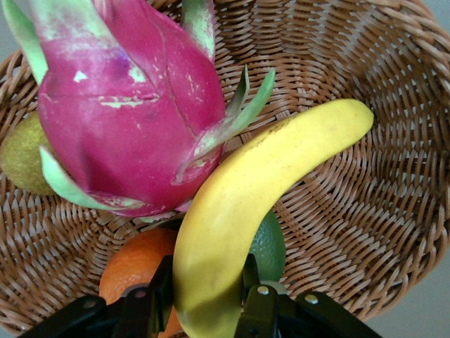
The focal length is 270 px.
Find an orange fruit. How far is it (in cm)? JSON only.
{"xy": [134, 268], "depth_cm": 16.7}
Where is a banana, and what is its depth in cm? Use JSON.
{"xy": [247, 203], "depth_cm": 13.2}
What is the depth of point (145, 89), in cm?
10.8
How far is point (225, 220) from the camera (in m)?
0.129
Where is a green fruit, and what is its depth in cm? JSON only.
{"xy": [271, 246], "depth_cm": 16.7}
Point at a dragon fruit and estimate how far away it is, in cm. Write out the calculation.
Pixel: (126, 120)
Edge pixels: (39, 110), (261, 110)
Span in pixels = 261 − 39 = 222 px
Physical span ≈ 9.5 cm
Depth = focal length × physical span ÷ span in pixels = 270 × 9.5 ÷ 222 = 11.6 cm
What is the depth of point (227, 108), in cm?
15.8
